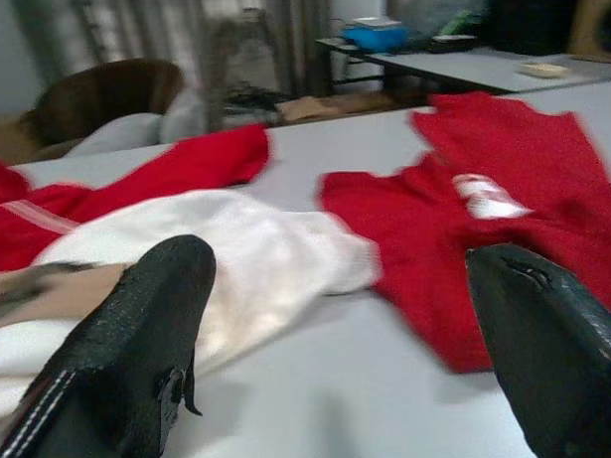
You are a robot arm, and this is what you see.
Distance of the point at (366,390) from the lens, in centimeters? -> 21.6 centimeters
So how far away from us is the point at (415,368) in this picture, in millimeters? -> 226 millimeters
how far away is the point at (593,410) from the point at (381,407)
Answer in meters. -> 0.161 meters
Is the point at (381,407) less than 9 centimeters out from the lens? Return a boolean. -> false
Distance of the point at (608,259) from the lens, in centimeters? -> 24.4 centimeters
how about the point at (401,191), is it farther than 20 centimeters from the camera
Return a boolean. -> true
